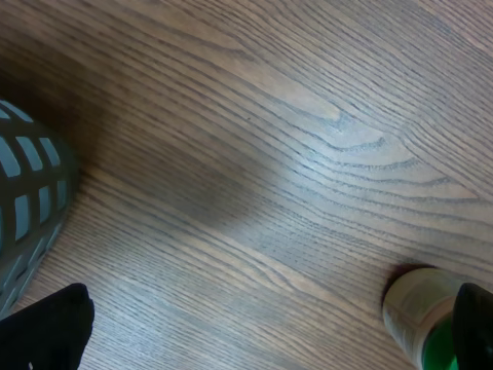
What move do the gripper fingers need, in their own frame, to reach the grey basket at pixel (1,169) in metres?
left by 0.100, then up by 0.021, then forward by 0.050
